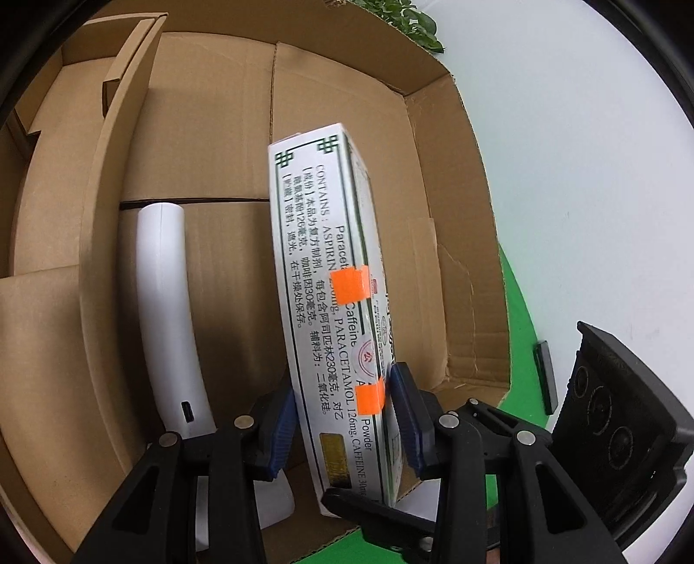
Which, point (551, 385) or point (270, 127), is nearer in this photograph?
point (270, 127)

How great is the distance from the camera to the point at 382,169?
23.4 cm

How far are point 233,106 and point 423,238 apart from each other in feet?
0.71

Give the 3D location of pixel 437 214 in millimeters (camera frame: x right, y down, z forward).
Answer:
(100, -92, 266)

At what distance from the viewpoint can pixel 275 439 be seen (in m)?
0.07

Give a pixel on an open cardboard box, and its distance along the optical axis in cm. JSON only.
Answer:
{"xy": [208, 143], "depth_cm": 13.8}

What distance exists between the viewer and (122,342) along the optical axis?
0.10 m

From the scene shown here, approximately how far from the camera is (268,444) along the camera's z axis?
0.234 feet

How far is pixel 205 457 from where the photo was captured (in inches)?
2.53

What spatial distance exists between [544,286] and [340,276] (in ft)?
2.17

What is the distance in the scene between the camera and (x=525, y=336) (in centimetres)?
49.7

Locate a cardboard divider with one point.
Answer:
(113, 182)

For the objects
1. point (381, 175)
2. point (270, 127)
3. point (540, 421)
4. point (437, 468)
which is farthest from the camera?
point (540, 421)

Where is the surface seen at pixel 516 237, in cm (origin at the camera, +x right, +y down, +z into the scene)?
(43.9, -16.1, 56.9)

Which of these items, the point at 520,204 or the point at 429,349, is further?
the point at 520,204

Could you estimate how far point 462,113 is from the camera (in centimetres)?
21.8

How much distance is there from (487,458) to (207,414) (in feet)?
0.37

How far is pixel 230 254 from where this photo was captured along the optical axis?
148 mm

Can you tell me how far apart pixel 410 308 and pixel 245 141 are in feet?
0.65
